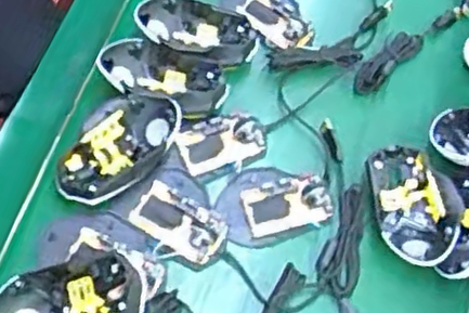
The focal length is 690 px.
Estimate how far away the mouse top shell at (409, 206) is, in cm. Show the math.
Edge pixels: (415, 149), (415, 265)
Real size: about 10.7 cm
Size in pixels = 265 - 149 = 116 px
Depth = focal length * real size / size in pixels = 690 * 10.7 / 116 = 63.6 cm
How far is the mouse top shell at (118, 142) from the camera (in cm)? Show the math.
Edge pixels: (65, 199), (167, 97)
Real size: about 13.2 cm
Size in pixels = sqrt((167 - 65)^2 + (199 - 97)^2) = 144 px
Depth = focal length * real size / size in pixels = 690 * 13.2 / 144 = 63.2 cm
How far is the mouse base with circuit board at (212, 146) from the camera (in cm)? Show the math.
Edge pixels: (169, 158), (264, 131)
Real size: about 9.4 cm
Size in pixels = sqrt((264 - 169)^2 + (158 - 131)^2) = 99 px
Depth = focal length * real size / size in pixels = 690 * 9.4 / 99 = 65.5 cm
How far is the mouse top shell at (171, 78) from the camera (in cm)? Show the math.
Edge pixels: (99, 53), (225, 100)
Real size: about 12.9 cm
Size in pixels = sqrt((225 - 99)^2 + (100 - 53)^2) = 134 px
Depth = focal length * real size / size in pixels = 690 * 12.9 / 134 = 66.4 cm
